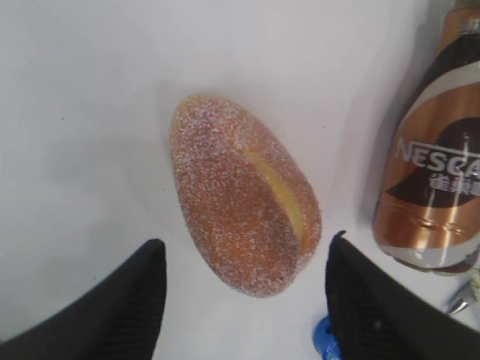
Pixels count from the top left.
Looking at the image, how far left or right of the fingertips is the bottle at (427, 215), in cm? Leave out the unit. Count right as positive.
9.3
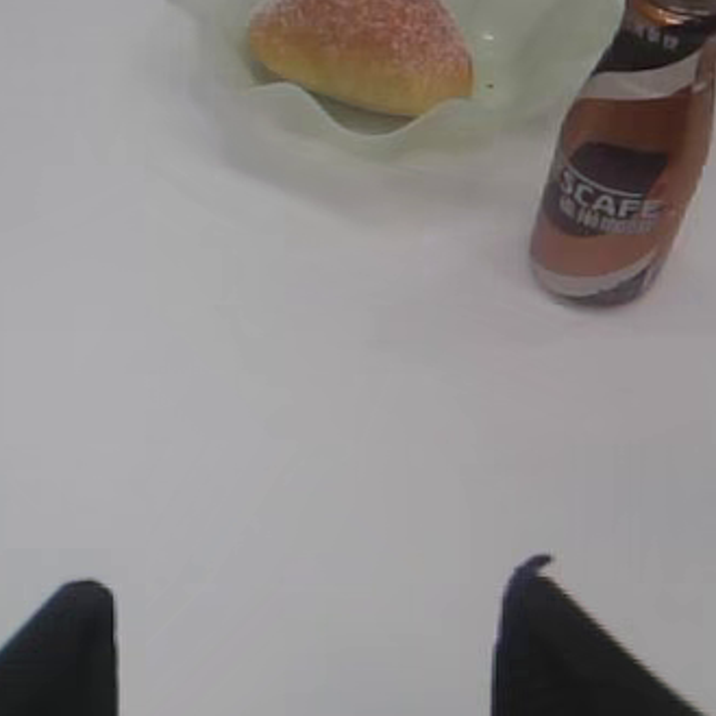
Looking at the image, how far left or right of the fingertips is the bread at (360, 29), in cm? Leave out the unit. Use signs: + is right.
2.9
